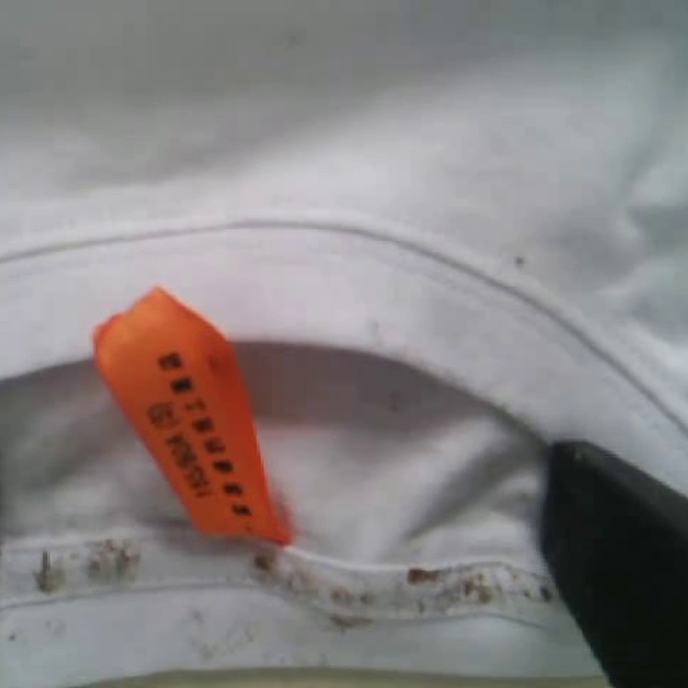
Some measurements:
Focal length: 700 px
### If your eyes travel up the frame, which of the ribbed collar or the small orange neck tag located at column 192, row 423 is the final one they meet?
the ribbed collar

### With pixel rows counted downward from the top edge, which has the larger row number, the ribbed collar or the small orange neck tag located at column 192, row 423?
the small orange neck tag

